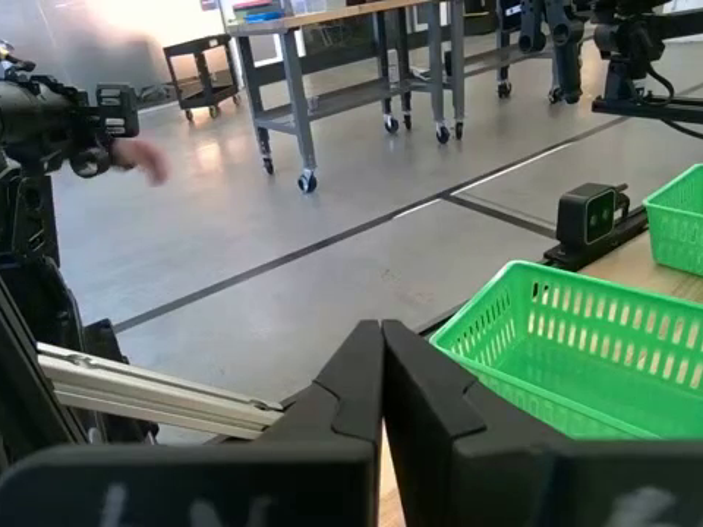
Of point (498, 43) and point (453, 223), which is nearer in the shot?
point (453, 223)

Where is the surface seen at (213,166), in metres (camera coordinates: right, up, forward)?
(-1.093, 0.769, 3.625)

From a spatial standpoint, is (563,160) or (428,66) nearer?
(563,160)

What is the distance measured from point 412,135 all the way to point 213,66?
1974 millimetres

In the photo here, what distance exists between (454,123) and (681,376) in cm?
338.8

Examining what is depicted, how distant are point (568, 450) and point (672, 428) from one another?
291 millimetres

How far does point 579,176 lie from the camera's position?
2634 mm

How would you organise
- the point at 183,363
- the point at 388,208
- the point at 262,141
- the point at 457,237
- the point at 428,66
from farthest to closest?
1. the point at 428,66
2. the point at 262,141
3. the point at 388,208
4. the point at 457,237
5. the point at 183,363

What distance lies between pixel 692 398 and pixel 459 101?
3.434 m

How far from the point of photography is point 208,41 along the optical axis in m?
3.931

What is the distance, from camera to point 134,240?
8.731ft

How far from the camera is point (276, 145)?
12.652 feet

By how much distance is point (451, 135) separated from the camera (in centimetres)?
350.9

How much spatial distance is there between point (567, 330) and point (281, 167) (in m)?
3.248

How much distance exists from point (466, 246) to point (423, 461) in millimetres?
2146

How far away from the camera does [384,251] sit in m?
2.211

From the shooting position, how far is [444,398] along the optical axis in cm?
6.7

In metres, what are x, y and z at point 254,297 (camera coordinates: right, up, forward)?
(-0.426, -0.149, 2.014)

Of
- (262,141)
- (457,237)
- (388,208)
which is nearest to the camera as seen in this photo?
(457,237)

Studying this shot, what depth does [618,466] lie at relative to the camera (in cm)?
3.3

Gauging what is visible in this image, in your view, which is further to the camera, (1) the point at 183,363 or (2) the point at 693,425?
(1) the point at 183,363

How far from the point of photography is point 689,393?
28.0 centimetres

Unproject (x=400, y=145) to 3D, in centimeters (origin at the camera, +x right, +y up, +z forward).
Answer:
(36.4, 88.5, 348.6)
